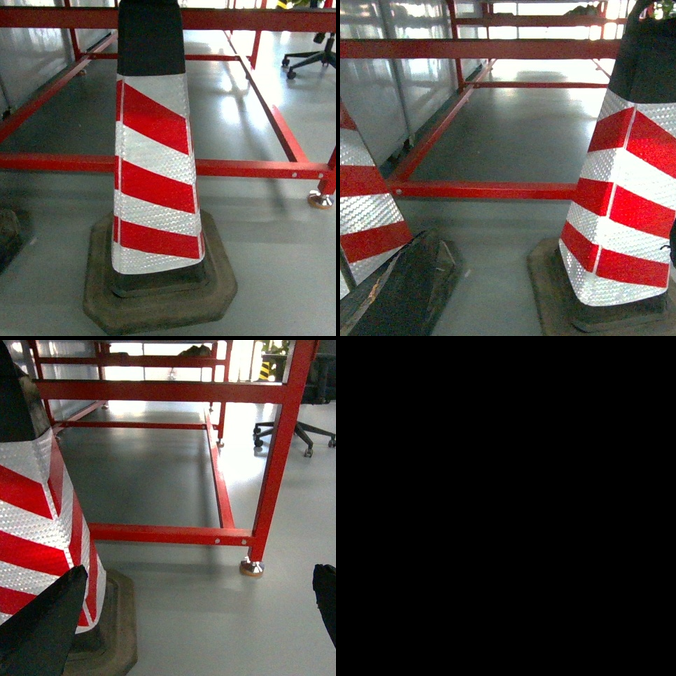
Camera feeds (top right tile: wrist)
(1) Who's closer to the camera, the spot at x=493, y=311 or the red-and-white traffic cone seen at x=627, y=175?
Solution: Pretty sure it's the red-and-white traffic cone seen at x=627, y=175.
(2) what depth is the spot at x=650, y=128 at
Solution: 43.3 centimeters or so.
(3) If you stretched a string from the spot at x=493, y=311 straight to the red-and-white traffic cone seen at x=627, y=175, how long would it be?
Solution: 45.8 centimeters or so.
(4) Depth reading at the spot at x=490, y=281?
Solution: 74.7 centimeters from the camera.
